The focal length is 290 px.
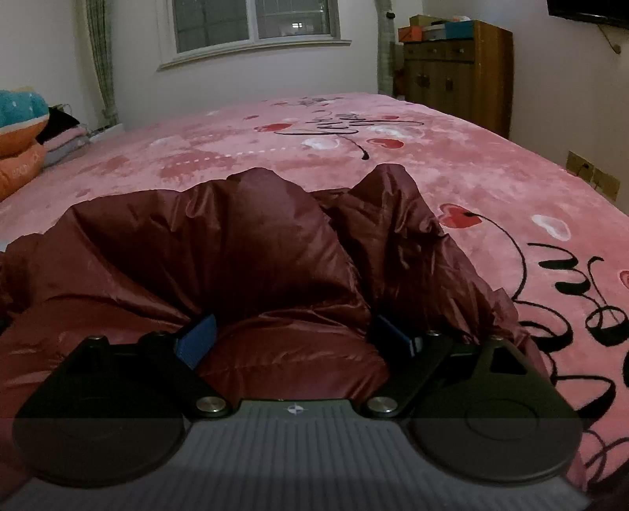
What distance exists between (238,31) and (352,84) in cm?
102.7

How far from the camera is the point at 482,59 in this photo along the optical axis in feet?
3.344

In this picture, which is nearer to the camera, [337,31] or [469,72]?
[469,72]

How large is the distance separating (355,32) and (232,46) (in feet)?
3.145

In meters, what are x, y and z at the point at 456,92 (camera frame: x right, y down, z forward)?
(0.833, -0.981, 1.336)

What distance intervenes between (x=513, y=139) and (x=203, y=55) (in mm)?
2183

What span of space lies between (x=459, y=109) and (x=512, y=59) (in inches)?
18.61

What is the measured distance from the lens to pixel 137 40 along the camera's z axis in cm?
147.4

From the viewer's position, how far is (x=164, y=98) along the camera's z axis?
71.10 inches

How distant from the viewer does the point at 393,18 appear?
161.2 cm

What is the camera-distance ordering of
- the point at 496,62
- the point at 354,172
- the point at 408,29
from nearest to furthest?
the point at 354,172, the point at 496,62, the point at 408,29

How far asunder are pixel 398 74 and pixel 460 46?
0.834 m

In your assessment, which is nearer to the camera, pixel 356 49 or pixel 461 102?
pixel 461 102

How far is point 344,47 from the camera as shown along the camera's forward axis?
5.964 ft

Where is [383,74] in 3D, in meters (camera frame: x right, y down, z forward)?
(0.564, -1.493, 1.944)

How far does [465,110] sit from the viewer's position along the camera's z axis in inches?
51.62

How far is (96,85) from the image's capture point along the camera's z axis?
152.3 cm

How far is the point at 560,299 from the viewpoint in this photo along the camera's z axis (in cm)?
13.4

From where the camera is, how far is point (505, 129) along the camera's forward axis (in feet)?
4.015

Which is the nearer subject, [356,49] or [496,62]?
[496,62]

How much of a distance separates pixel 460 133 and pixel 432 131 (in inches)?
2.26

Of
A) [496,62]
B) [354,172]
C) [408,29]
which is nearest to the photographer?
[354,172]

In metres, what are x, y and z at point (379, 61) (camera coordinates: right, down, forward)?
(0.531, -1.607, 1.904)
